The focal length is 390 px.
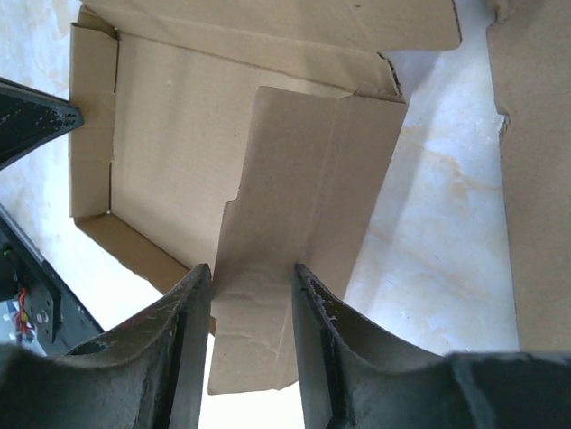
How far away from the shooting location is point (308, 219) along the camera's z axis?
0.451 feet

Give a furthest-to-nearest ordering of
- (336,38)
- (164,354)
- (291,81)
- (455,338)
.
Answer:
(291,81) > (455,338) > (336,38) > (164,354)

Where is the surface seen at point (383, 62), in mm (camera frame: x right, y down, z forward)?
(33, -51, 133)

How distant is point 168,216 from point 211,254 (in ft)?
0.145

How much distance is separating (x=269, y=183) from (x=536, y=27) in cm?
9.3

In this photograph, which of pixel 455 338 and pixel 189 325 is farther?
pixel 455 338

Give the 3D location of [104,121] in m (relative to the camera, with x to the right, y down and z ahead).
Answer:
(-0.124, -0.064, 0.259)

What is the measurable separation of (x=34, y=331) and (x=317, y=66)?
17.70 inches

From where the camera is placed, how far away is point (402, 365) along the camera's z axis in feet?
0.214

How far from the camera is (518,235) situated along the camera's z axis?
0.436 ft

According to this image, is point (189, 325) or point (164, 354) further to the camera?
point (189, 325)

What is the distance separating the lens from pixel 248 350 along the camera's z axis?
0.151 meters

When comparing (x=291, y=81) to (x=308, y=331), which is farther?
(x=291, y=81)

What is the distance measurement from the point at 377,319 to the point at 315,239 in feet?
0.181

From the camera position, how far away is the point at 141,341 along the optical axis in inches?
2.96

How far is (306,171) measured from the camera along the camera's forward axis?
0.128 metres

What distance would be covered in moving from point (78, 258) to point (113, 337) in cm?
31.0

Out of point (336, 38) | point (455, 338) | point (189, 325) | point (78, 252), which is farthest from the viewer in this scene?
point (78, 252)

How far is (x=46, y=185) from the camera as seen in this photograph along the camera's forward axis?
0.361 m

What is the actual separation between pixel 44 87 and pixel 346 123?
312mm

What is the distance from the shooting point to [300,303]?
12.1 centimetres

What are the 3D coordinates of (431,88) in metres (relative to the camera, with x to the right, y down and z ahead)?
(0.052, -0.045, 0.142)

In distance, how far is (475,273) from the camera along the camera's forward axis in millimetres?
145
